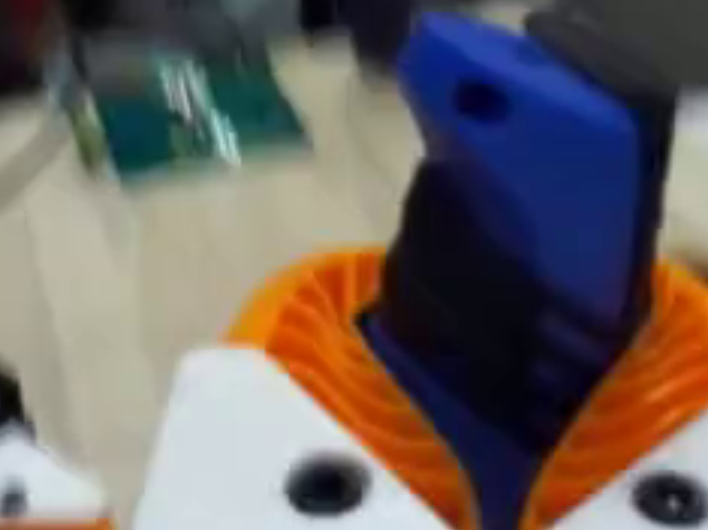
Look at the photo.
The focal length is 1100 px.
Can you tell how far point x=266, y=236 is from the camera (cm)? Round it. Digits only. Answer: 83
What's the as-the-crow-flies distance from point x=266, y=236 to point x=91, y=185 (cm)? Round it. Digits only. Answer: 16
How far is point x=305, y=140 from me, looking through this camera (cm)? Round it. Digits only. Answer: 95
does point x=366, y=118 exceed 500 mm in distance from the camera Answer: Yes.
